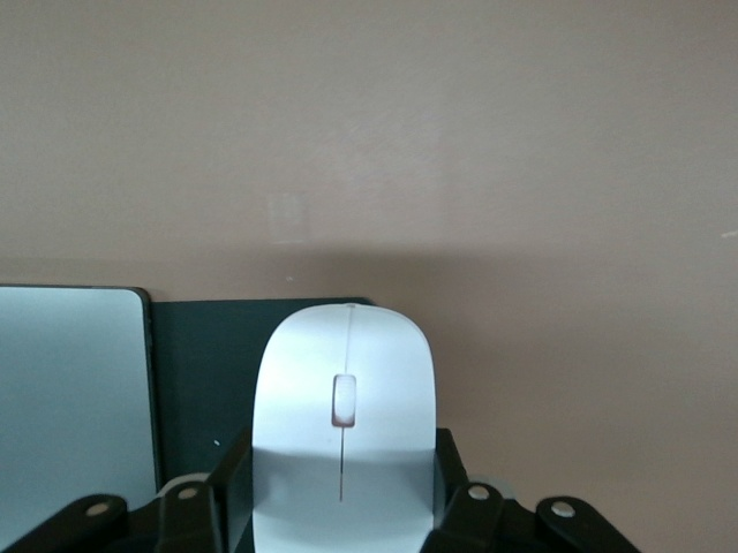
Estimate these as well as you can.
Question: What is the depth value of point (193,437)? Tell me briefly.
Answer: Depth: 0.30 metres.

Question: What distance separates point (685,279) from point (254,157)? Tell me briefly.
Answer: Close to 0.28 metres.

Question: Judging from the image, how far is point (381,457) from point (319,519)? Tell me briefly.
Answer: Roughly 0.03 metres in a straight line.

Question: I wonder if point (551,66) is further away from the camera than point (381,457). (yes/no)
Answer: yes

Question: What's the as-the-crow-flies distance from point (394,213) to point (193,437)? Tell me briefly.
Answer: Best guess: 0.20 metres.

Question: depth from camera for point (685,279)
Tell me briefly.
Answer: Looks like 0.27 metres.

Question: does point (254,157) sit further than 0.7 metres away from the lens
(yes/no)
Answer: no

